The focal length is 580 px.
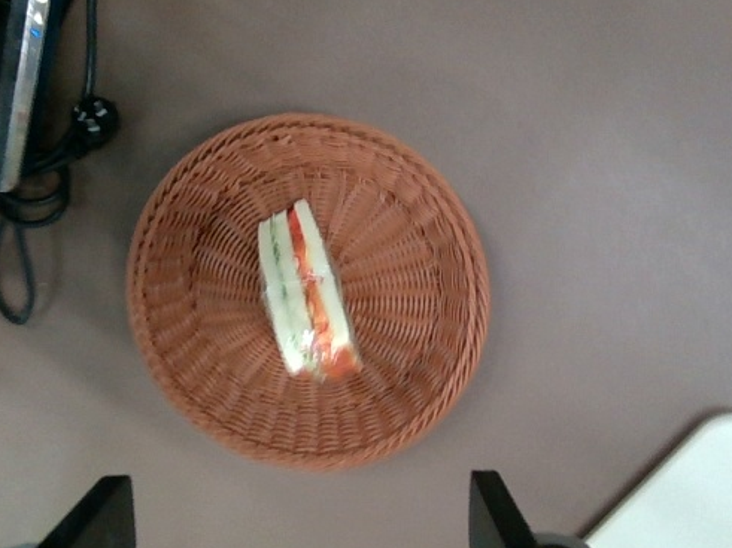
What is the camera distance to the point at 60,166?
507 millimetres

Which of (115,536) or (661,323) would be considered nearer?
(115,536)

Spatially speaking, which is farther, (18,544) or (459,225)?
(18,544)

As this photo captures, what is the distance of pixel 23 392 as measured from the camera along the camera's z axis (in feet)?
1.89

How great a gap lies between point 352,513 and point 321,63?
1.366ft

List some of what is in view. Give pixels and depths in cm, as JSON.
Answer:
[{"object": "sandwich", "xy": [303, 294], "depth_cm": 42.1}, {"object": "basket", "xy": [403, 222], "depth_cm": 48.7}]

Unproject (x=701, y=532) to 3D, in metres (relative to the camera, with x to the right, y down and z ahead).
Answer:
(0.310, 0.239, 0.518)

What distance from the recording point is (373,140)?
0.44 m

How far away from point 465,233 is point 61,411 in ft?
1.43

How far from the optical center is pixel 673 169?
46.7cm

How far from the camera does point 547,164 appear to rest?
477 mm

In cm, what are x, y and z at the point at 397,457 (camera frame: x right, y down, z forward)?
(3.0, 17.4, 54.2)

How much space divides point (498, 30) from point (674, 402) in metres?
0.35

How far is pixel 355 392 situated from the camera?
522 mm

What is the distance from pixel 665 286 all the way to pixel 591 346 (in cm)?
8.0

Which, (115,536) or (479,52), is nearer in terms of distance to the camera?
(115,536)

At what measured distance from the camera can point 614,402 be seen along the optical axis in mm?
509

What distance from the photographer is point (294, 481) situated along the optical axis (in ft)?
1.84
